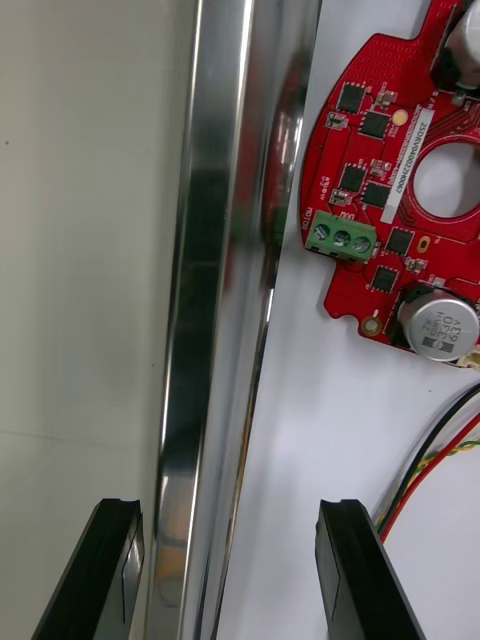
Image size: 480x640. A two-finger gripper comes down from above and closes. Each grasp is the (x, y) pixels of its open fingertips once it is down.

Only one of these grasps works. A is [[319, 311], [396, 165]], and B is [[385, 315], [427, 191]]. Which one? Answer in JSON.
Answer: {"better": "A", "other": "slips"}

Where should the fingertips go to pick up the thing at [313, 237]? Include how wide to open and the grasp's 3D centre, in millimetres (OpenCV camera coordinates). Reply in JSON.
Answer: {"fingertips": [[318, 294], [360, 172]], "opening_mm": 33, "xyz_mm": [28, -22, 103]}

